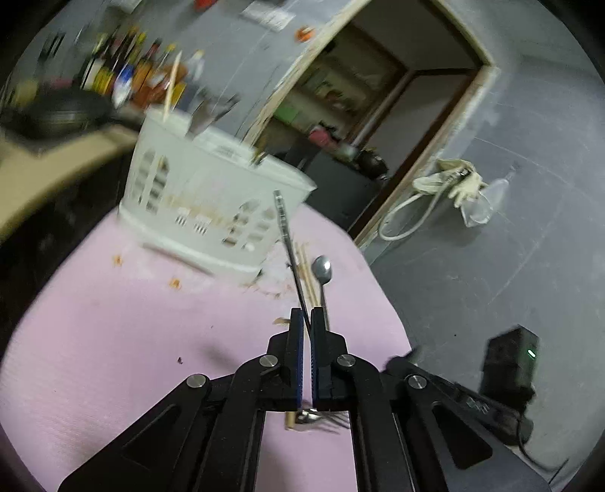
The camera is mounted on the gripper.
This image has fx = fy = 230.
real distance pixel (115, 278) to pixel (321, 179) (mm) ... 1256
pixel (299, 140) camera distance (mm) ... 1534
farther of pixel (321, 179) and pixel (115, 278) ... pixel (321, 179)
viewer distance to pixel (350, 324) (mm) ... 327
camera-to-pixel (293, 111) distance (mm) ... 1714
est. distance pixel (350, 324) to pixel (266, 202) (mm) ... 217
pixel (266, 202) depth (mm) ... 211
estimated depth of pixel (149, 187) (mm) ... 179
